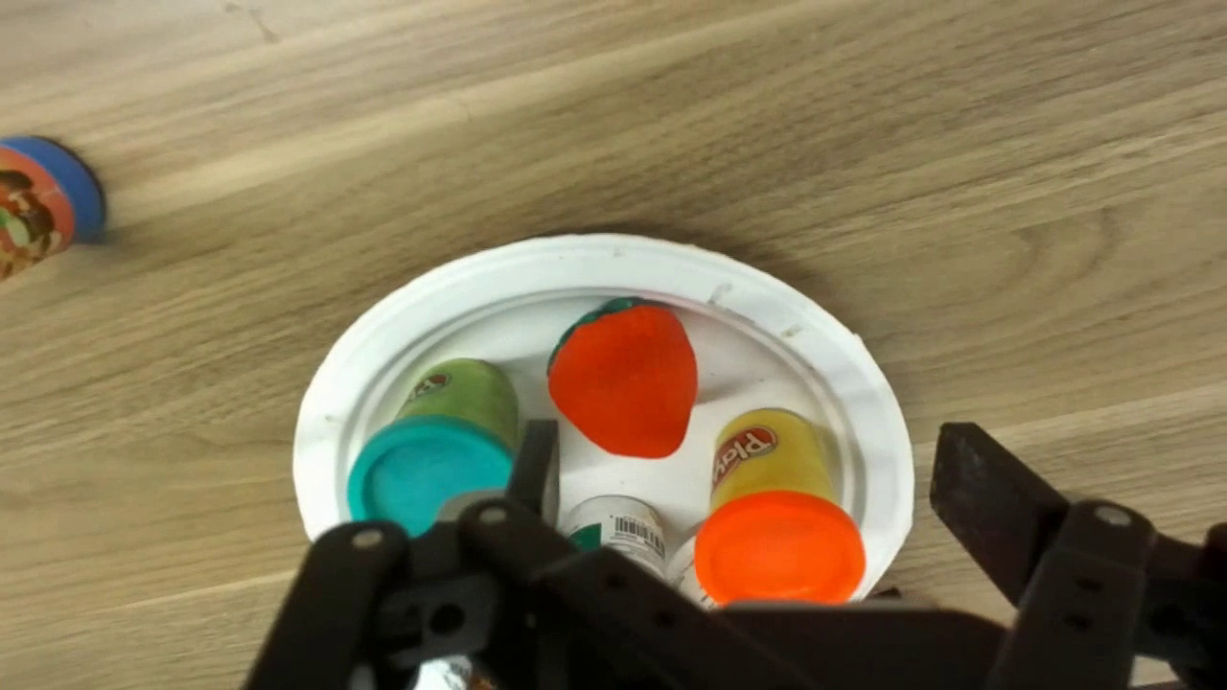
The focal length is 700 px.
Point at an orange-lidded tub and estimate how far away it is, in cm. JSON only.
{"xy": [781, 546], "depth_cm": 21.3}
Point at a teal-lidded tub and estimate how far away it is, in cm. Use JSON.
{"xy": [422, 470], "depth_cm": 19.8}
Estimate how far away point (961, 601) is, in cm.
30.2
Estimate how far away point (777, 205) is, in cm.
21.5
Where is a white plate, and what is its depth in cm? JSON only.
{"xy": [604, 253], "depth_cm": 20.0}
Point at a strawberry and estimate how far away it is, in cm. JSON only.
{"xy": [623, 378], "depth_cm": 19.9}
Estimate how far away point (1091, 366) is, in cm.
24.2
